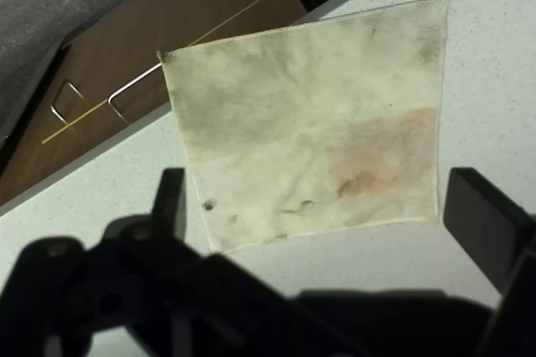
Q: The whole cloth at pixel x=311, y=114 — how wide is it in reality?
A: Roughly 290 mm.
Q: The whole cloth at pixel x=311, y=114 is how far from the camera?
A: The whole cloth at pixel x=311, y=114 sits about 537 mm away.
